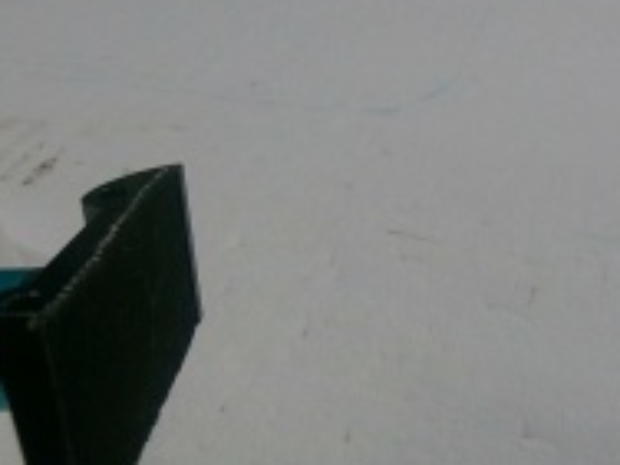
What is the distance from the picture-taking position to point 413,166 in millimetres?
230

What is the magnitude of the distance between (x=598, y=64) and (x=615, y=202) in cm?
9.4

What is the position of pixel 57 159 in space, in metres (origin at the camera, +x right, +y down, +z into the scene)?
(-0.085, -0.025, 0.258)

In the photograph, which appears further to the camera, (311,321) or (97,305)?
(311,321)

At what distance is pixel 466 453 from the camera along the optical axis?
144 millimetres

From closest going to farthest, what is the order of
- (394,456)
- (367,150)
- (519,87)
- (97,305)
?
1. (97,305)
2. (394,456)
3. (367,150)
4. (519,87)

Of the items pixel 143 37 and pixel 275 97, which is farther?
pixel 143 37

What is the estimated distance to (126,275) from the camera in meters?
0.09

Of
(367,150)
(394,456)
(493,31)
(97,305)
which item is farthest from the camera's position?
(493,31)

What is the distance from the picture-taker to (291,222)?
0.21 m

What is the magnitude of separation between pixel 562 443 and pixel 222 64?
21.9 cm

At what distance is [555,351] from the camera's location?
0.16 meters

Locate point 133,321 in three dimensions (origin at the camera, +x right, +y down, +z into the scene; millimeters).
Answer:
(-21, 11, 91)

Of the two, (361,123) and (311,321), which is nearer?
(311,321)

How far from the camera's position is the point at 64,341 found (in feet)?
0.25

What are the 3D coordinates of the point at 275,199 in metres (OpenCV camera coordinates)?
(-0.010, -0.010, 0.224)

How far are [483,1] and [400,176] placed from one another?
153 mm

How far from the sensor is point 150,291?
9.7cm

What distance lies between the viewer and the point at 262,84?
288 millimetres

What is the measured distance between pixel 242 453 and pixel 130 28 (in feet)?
0.83

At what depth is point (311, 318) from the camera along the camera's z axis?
18.1 cm

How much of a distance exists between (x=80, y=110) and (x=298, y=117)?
8.6 centimetres

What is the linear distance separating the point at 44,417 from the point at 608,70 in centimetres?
25.5
